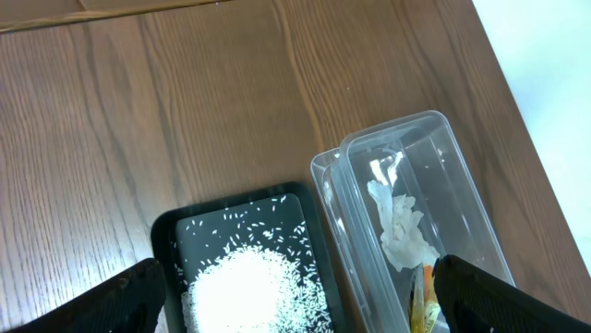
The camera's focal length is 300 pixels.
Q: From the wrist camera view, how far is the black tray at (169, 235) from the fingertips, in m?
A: 0.313
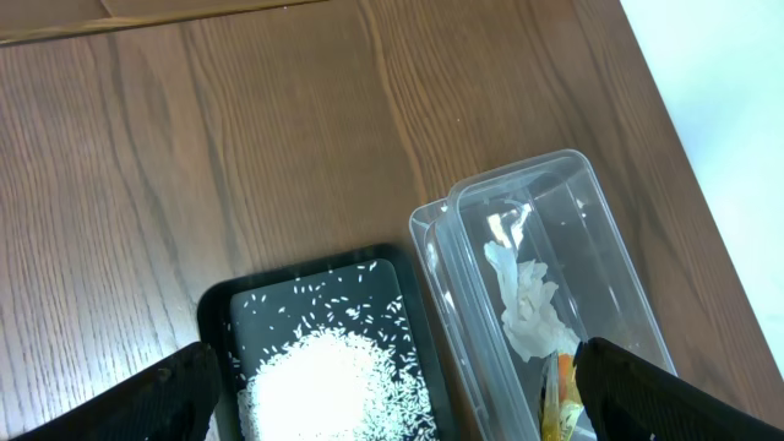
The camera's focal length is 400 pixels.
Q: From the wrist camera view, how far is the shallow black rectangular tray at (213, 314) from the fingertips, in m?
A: 0.314
